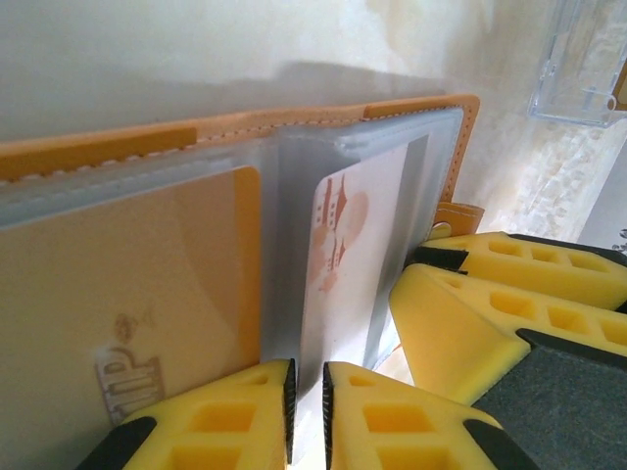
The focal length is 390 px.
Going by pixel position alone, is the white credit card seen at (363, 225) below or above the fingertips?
Above

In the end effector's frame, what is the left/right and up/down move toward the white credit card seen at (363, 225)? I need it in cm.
Right by 1.3cm; up by 3.3cm

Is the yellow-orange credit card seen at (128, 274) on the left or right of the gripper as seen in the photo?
Left

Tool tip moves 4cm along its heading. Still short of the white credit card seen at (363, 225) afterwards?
Nope

